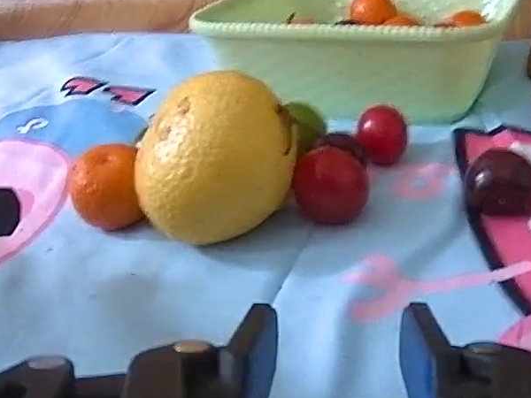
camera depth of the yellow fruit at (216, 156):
22.5 centimeters
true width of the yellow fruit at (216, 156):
5.8 centimeters
